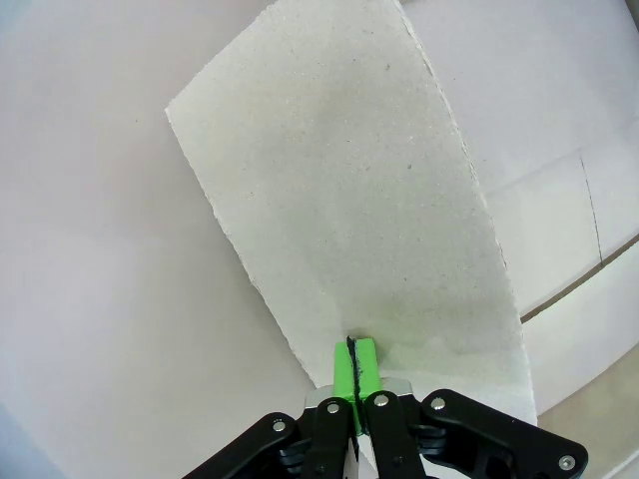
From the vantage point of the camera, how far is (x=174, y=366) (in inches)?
9.40

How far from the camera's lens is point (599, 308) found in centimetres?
22.8

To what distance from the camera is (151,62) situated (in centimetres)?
17.6

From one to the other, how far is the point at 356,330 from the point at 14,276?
0.270 metres

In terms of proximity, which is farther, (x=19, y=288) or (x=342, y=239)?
(x=19, y=288)

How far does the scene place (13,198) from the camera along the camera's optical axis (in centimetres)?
19.9

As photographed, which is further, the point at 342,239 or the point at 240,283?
the point at 240,283

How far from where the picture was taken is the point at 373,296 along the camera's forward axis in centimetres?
13.9

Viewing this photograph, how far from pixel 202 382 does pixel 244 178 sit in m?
0.166

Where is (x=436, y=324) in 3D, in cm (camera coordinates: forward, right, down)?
(12.7, 4.4, 3.0)

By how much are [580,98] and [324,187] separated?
0.193m

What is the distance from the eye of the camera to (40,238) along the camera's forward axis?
20.8cm

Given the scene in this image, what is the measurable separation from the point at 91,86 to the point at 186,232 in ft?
0.370

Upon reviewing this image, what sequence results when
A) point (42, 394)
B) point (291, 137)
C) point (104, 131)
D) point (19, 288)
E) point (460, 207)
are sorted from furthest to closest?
point (42, 394) > point (19, 288) > point (104, 131) > point (291, 137) > point (460, 207)

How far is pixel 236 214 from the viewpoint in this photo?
0.554 feet

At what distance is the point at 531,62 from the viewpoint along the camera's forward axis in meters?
0.174

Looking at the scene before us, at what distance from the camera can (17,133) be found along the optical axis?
0.184 metres

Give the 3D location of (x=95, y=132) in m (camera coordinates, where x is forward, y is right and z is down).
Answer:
(0.187, -0.137, -0.069)

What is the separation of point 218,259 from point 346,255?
10.4 centimetres

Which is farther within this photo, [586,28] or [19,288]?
[19,288]

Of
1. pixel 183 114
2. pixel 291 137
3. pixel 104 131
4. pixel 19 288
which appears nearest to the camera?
pixel 291 137

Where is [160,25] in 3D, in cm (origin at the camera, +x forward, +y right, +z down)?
(16.8, -9.1, -12.6)

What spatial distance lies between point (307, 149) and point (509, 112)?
139 mm
